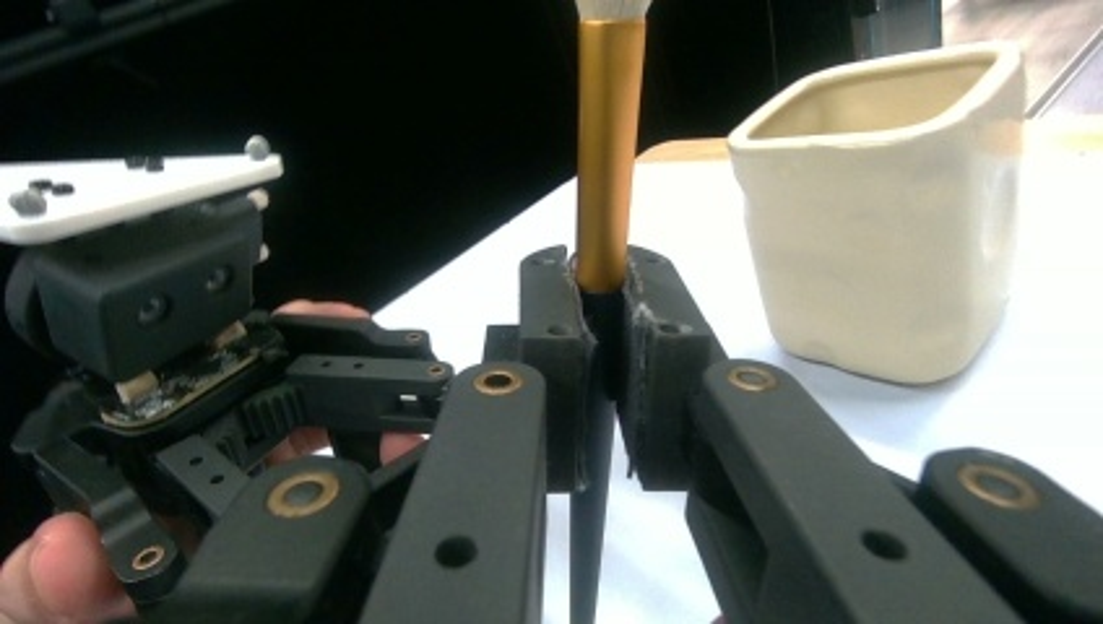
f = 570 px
Prompt: How long is the cup at 883,222 from one end to the other, in cm? Roughly is fine. Return JSON.
Response: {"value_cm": 13}

